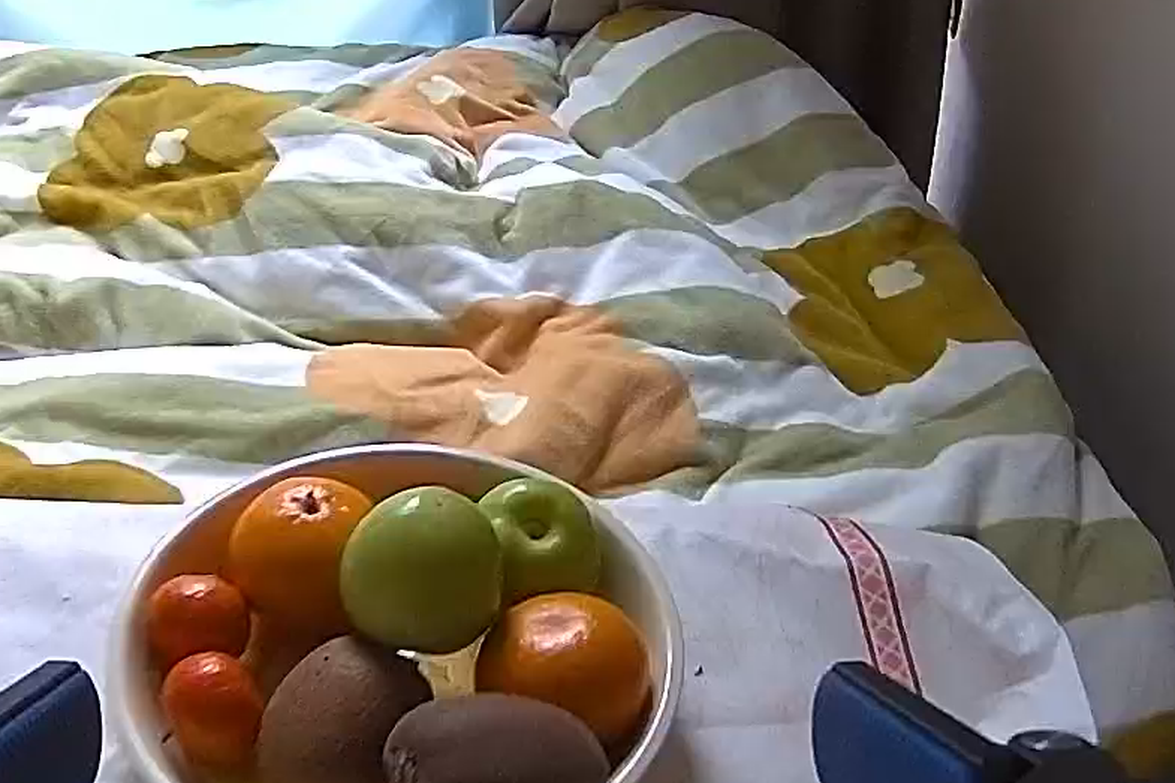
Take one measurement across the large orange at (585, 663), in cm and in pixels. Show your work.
Physical size ≈ 5.5 cm
Opposite edges: (495, 624), (648, 690)
Size in the image = √((648 - 495)² + (690 - 624)²) = 167 px
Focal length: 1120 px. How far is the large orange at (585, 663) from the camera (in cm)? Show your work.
Depth = focal length · physical size / size in the image = 1120 · 5.5 / 167 = 36.9 cm
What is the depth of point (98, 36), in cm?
153.4
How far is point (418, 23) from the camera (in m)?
1.541
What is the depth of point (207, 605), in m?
0.383
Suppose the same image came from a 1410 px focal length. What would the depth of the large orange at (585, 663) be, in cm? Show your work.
Depth = focal length · physical size / size in the image = 1410 · 5.5 / 167 = 46.4 cm
